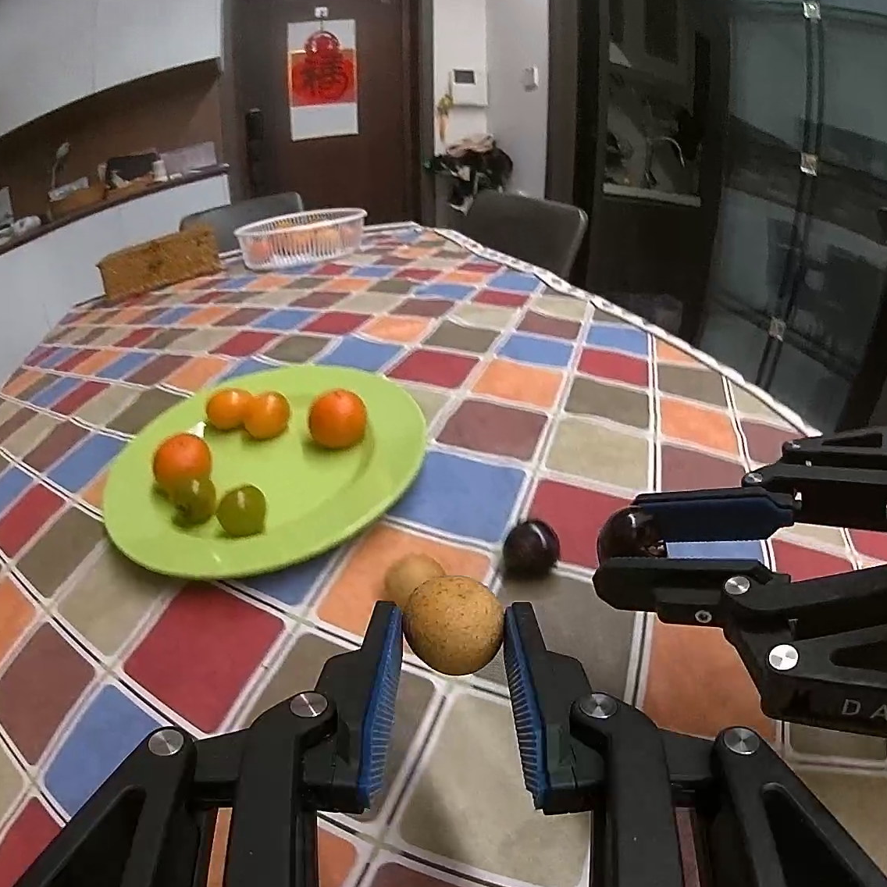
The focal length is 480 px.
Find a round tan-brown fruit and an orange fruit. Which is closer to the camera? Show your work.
Round tan-brown fruit: pixel (450, 613), depth ≈ 11.6 cm
Orange fruit: pixel (338, 412), depth ≈ 29.1 cm
Depths: 11.6 < 29.1
Answer: round tan-brown fruit
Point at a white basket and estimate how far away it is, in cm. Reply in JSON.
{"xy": [311, 236], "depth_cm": 75.1}
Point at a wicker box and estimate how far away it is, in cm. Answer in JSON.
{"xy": [177, 257], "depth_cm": 74.2}
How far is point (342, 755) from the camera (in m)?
0.070
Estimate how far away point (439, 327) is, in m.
0.484
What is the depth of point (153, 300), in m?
0.694
